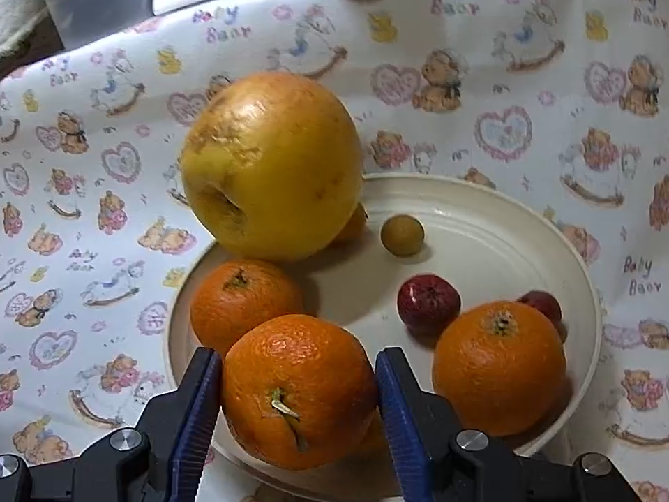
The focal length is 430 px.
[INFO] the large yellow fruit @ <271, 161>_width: 0.086 m
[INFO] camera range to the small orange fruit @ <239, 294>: 0.176 m
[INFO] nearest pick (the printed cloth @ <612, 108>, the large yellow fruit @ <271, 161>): The large yellow fruit
